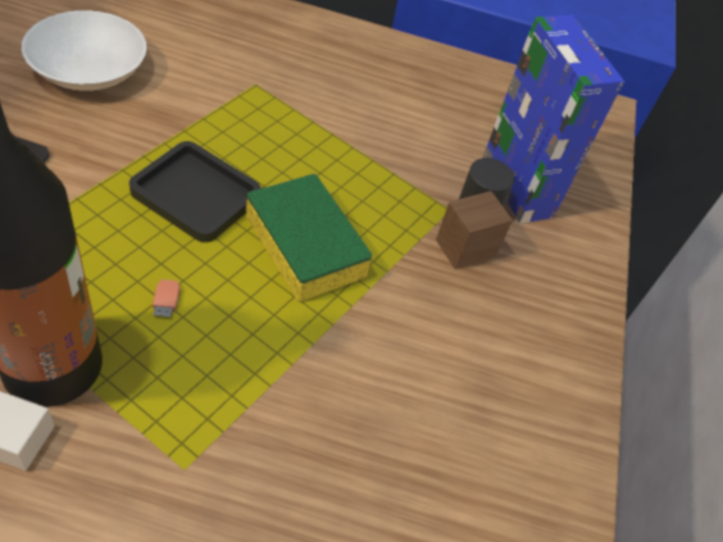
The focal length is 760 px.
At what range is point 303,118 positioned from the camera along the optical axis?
0.825 metres

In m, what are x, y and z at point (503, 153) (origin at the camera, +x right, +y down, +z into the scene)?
(0.146, -0.122, 0.785)

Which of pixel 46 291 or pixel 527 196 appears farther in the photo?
pixel 527 196

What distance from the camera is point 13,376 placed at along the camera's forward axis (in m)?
0.544

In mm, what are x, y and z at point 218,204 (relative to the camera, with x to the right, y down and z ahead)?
(-136, -64, 726)

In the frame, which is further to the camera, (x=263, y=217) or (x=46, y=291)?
(x=263, y=217)

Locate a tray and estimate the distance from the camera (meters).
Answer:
(194, 191), 0.732 meters

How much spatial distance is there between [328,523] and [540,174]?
37.8 centimetres

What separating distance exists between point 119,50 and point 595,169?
0.542m

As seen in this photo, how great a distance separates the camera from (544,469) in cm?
61.0

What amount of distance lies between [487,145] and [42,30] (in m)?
0.489

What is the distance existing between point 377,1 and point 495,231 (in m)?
1.970

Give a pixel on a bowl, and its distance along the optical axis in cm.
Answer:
(83, 49), 83.5 cm

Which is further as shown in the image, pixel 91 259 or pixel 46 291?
pixel 91 259

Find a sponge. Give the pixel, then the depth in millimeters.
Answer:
(308, 236), 679 millimeters

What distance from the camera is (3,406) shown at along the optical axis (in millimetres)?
543

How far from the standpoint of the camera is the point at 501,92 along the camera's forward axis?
908 mm

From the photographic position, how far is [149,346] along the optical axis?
62.4cm

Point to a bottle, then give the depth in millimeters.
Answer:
[7, 231], 431 millimeters

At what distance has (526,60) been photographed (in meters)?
0.718

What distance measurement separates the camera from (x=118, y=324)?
0.632 metres
